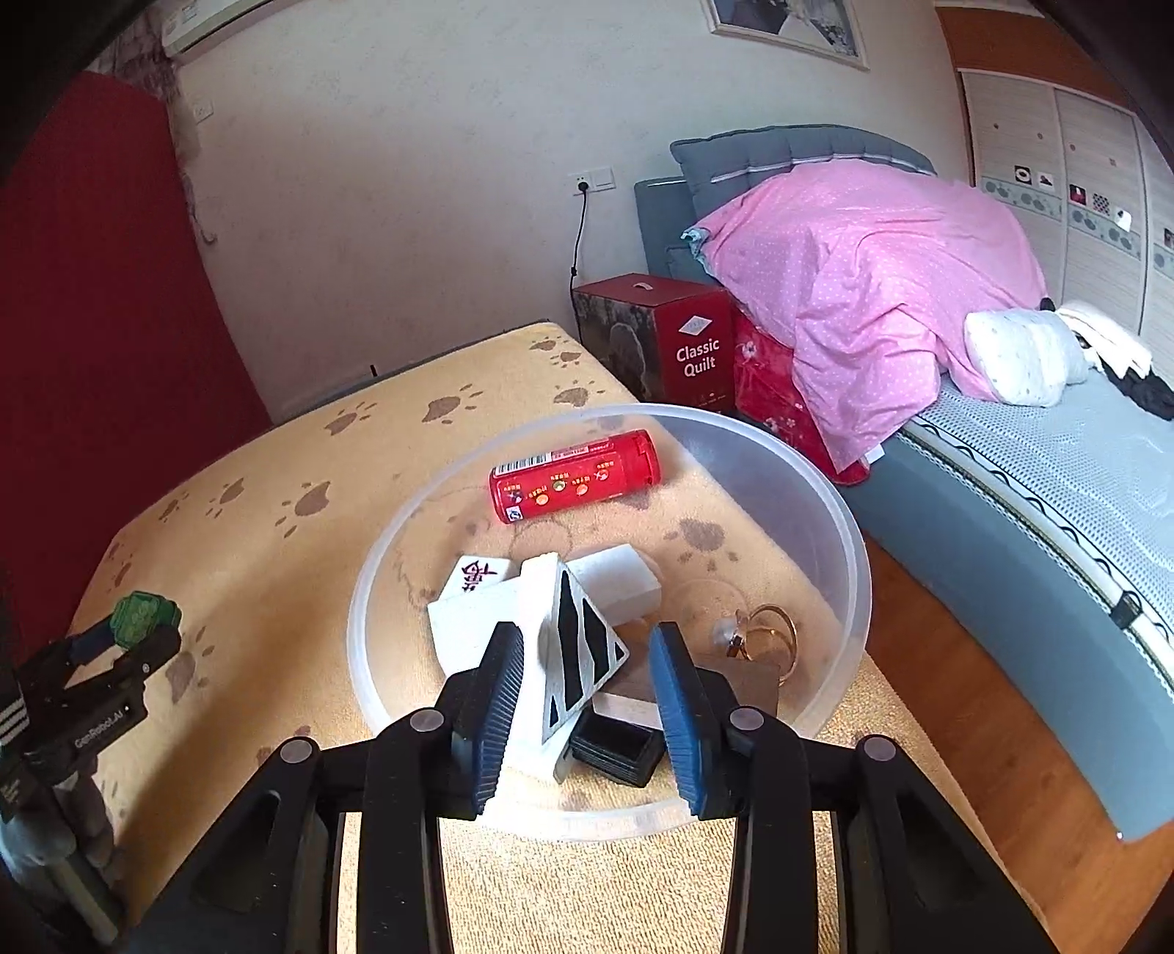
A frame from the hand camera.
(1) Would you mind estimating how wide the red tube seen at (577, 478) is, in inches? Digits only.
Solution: 1.2
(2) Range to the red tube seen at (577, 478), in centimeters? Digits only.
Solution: 23.5
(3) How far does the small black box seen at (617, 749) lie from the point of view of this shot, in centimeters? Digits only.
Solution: 13.1
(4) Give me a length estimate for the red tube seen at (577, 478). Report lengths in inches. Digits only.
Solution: 3.6
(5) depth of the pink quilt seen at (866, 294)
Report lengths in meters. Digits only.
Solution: 0.758
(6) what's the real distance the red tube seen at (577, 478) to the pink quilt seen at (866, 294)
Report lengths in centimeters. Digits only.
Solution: 92.4
